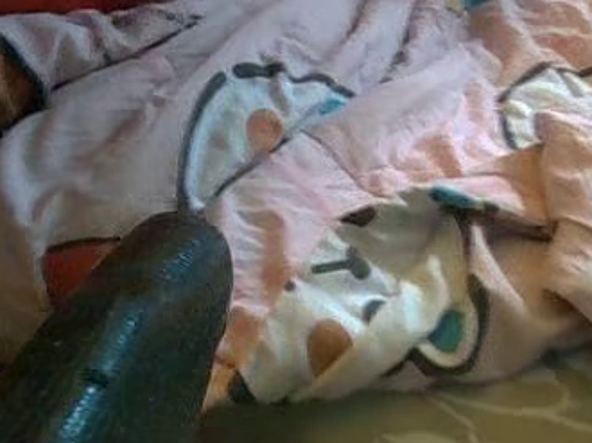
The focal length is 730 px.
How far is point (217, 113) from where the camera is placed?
0.435 meters

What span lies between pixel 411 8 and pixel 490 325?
35.9cm

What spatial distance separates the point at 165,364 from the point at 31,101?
1.263ft

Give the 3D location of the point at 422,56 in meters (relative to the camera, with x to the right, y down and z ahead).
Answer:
(0.099, -0.130, 0.561)

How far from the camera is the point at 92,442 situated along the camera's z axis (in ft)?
0.208

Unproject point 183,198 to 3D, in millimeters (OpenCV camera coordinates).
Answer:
(-60, -12, 408)

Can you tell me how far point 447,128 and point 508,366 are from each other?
210mm

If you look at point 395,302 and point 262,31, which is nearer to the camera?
point 395,302

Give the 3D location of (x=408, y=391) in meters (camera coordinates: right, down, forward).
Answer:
(0.057, 0.087, 0.363)

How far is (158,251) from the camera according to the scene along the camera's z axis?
0.290 ft

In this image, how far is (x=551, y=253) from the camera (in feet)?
1.149

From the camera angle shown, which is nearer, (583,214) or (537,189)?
(583,214)

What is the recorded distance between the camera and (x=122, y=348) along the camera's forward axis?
2.77 inches

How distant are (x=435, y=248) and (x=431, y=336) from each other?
51 mm

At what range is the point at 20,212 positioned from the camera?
1.275 feet

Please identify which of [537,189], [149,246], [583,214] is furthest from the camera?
[537,189]

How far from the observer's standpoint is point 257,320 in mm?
359

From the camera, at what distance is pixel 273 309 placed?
1.106 ft

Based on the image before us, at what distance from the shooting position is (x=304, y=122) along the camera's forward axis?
1.529 ft

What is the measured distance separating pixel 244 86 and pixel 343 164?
0.077 m

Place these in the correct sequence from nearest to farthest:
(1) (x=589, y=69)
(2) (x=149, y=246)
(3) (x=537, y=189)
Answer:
(2) (x=149, y=246) < (3) (x=537, y=189) < (1) (x=589, y=69)

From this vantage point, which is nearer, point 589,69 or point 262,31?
point 262,31

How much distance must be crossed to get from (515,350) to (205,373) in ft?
0.923
